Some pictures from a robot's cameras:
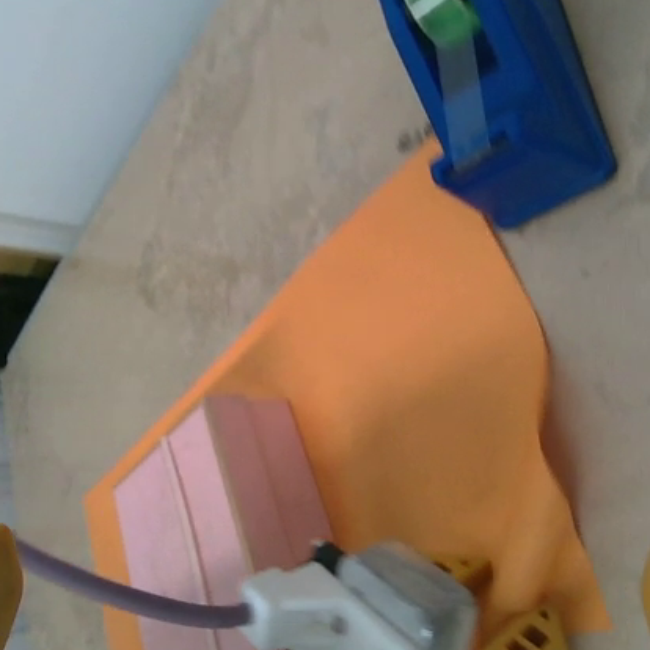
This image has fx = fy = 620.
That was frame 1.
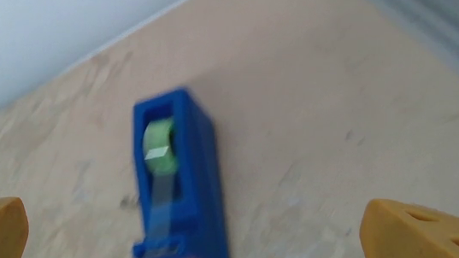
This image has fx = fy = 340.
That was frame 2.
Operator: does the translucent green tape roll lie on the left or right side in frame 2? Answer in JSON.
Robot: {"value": "left"}
